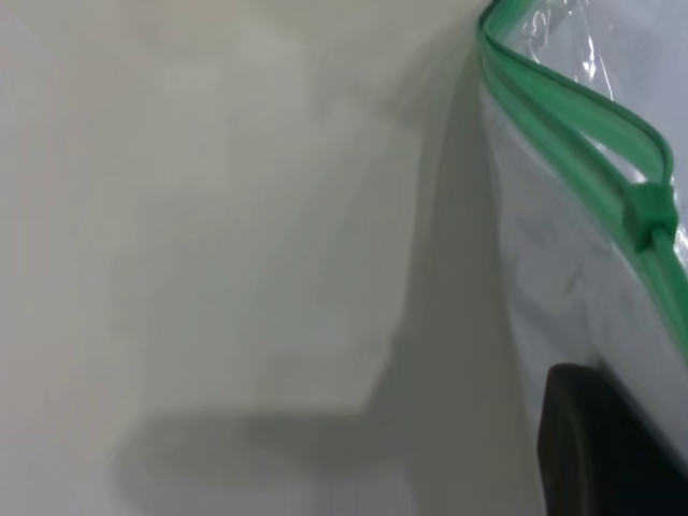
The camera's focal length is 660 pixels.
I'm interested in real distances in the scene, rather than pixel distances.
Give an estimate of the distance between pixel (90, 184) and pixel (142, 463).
~9.5 cm
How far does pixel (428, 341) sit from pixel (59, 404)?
~12.1 cm
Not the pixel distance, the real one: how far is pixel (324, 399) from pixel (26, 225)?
~11.3 cm
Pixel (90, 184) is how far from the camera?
~22.7 cm
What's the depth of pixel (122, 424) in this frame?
~20.9 cm
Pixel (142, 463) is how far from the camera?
~20.7 cm
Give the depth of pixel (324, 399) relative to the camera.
~22.1 cm
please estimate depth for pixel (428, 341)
~23.1 cm
